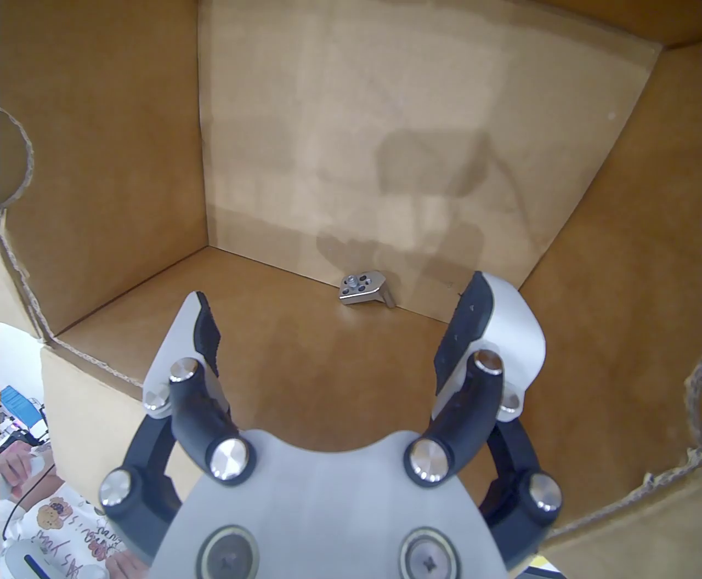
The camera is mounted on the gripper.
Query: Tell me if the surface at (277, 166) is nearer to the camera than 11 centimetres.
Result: No
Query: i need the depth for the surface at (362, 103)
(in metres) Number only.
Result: 0.173
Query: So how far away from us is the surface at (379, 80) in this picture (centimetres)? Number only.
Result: 16.3
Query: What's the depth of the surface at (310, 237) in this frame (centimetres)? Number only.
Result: 23.6
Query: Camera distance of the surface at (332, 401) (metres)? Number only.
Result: 0.159
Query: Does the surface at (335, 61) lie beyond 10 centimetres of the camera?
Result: Yes
